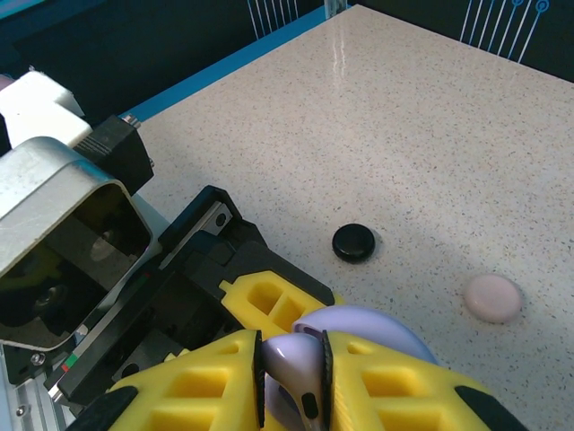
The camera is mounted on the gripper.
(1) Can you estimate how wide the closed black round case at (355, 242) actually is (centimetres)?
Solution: 5 centimetres.
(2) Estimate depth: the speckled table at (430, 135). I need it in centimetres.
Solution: 50 centimetres.
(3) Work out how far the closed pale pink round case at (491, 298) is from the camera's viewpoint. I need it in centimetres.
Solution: 34 centimetres.
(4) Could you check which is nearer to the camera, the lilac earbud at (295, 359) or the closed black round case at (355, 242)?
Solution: The lilac earbud.
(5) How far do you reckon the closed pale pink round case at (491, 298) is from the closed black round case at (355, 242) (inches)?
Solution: 6 inches.
